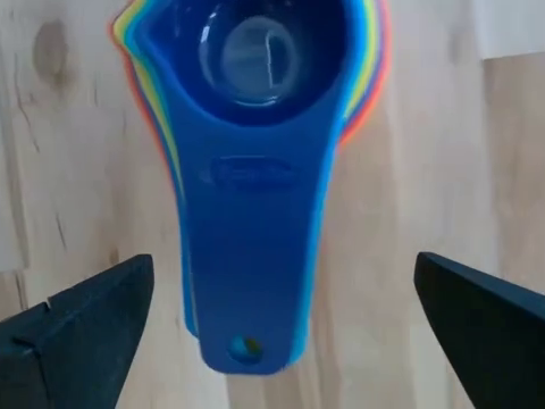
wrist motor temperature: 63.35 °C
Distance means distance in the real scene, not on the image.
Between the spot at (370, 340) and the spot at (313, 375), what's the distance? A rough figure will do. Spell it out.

Thirty-two millimetres.

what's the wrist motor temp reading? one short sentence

The wrist motor temperature is 63.35 °C.

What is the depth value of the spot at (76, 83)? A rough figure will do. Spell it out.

One hundred sixty-nine millimetres.

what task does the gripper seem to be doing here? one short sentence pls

It seems to be lining up to pick up a stack of nested measuring cups.

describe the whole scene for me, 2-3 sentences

A stack of nested plastic measuring cups lies on a light wood surface, with a dark blue one on top and light blue, yellow and red-orange edges showing beneath it. Two dark gripper fingers come in from the left and right edges, on either side of the stack's handle. Nothing is being held yet.

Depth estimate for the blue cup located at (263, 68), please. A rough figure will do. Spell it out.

One hundred five millimetres.

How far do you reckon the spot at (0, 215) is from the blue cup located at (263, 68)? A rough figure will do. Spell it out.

One hundred fifty-two millimetres.

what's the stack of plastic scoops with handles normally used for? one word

Measuring

